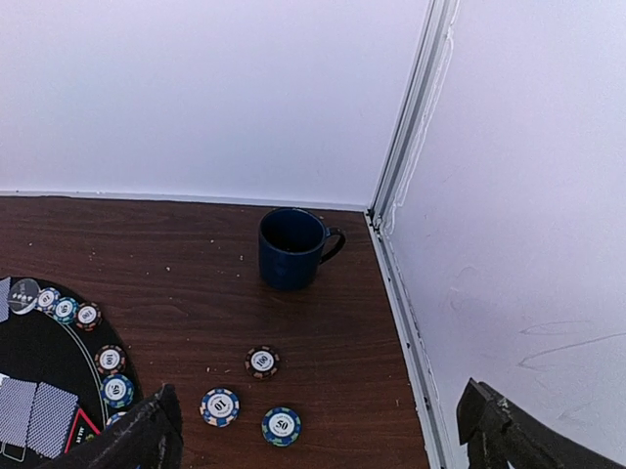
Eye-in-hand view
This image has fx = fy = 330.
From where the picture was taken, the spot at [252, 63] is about 45.2 cm away.
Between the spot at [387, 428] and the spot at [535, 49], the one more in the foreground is the spot at [535, 49].
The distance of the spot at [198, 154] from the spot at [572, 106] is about 54.2 cm.
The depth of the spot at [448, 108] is 43.2 cm.
